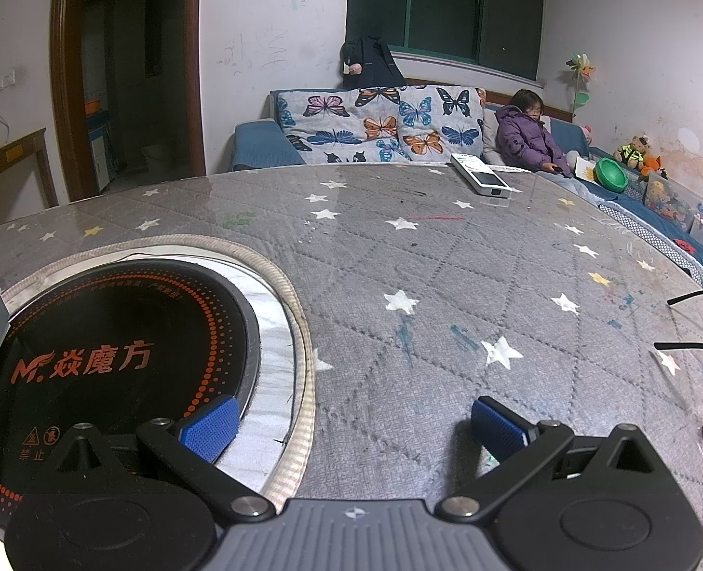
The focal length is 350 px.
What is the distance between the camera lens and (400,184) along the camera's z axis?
400mm

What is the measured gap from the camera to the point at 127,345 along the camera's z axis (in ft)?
0.566

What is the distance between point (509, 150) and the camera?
5.612 ft

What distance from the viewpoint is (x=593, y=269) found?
0.267 meters

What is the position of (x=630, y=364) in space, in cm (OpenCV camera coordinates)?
(17.5, 4.5, 16.9)

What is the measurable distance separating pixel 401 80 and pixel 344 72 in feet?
1.023

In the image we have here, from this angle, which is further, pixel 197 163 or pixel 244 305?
pixel 197 163

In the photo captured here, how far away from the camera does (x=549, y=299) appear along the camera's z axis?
22.1 cm

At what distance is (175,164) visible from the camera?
280.2 cm

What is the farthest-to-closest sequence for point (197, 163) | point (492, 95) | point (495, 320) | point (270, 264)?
point (492, 95) > point (197, 163) > point (270, 264) > point (495, 320)

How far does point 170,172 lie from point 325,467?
3.209 metres

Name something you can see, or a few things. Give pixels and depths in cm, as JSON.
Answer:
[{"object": "round black induction cooker", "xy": [114, 357], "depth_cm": 16.4}, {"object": "person", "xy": [528, 135], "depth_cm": 165.7}, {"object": "butterfly blanket", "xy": [379, 121], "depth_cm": 160.7}]

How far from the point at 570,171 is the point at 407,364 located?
2.143m

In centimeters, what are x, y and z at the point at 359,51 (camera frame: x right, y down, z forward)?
(3.9, -118.8, 153.3)

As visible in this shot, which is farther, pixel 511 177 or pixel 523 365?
pixel 511 177

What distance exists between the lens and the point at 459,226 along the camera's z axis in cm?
31.0

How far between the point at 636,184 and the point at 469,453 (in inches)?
99.70

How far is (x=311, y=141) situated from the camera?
152.5 cm
